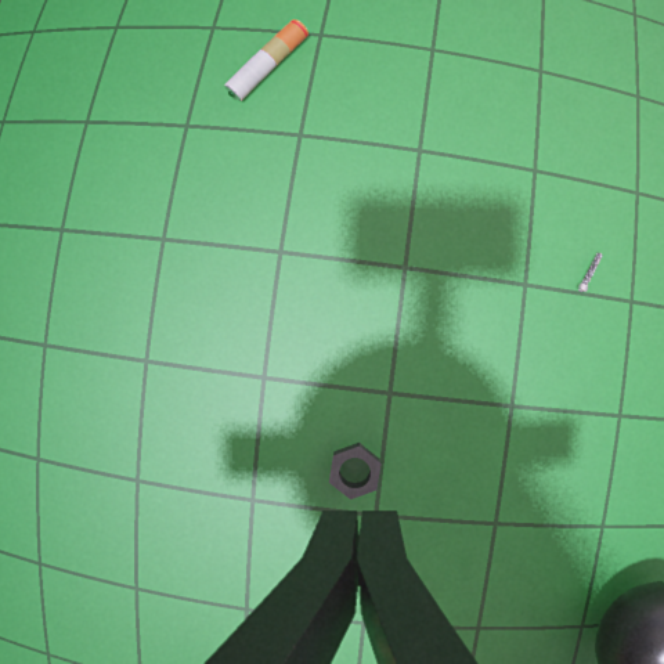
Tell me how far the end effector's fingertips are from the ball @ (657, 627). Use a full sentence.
The distance separating the ball @ (657, 627) from the fingertips is 14.8 centimetres.
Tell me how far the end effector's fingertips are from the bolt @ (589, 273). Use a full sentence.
The distance separating the bolt @ (589, 273) from the fingertips is 16.1 centimetres.
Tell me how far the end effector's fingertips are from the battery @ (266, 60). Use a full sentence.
The distance separating the battery @ (266, 60) from the fingertips is 19.7 centimetres.
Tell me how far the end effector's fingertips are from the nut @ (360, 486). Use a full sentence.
The distance separating the nut @ (360, 486) from the fingertips is 9.5 centimetres.
